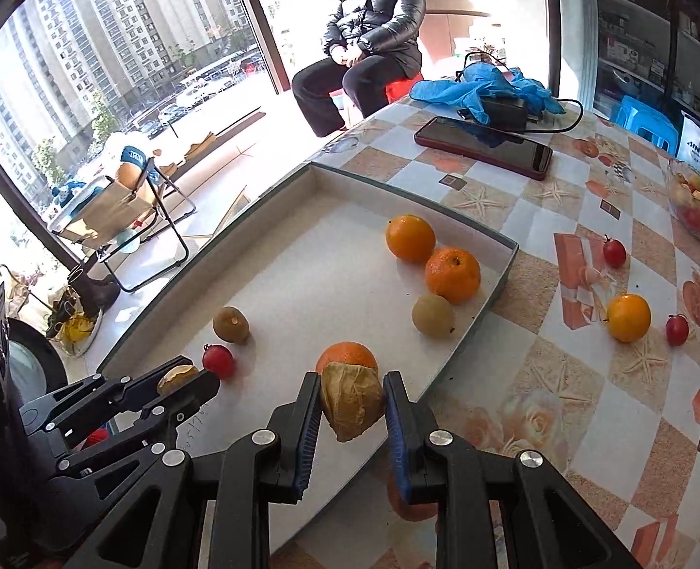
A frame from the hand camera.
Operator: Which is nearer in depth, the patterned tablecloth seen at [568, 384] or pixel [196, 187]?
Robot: the patterned tablecloth seen at [568, 384]
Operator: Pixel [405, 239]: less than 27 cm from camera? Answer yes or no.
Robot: yes
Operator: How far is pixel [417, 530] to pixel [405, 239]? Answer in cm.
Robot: 18.4 cm
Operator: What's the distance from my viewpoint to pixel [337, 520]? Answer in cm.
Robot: 13.1 cm
